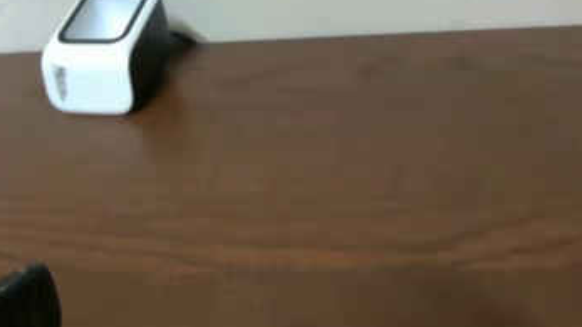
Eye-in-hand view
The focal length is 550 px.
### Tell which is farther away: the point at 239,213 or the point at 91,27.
point at 91,27

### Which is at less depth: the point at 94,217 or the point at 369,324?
point at 369,324

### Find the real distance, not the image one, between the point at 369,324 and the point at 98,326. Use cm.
14.7

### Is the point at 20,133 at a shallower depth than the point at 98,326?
No.

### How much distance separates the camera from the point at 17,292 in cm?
8.8

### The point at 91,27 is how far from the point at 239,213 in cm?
24.2

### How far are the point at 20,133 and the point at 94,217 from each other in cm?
16.0

